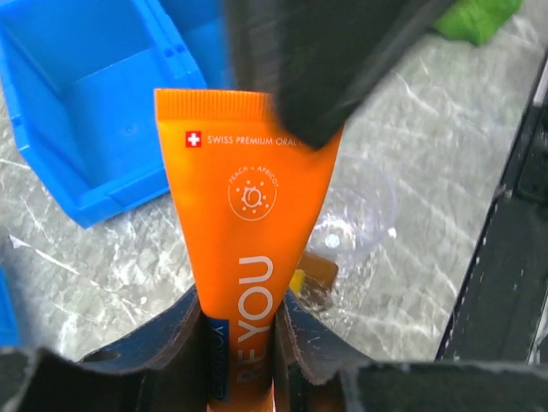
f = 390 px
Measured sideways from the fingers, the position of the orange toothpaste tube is 0.3 centimetres right.
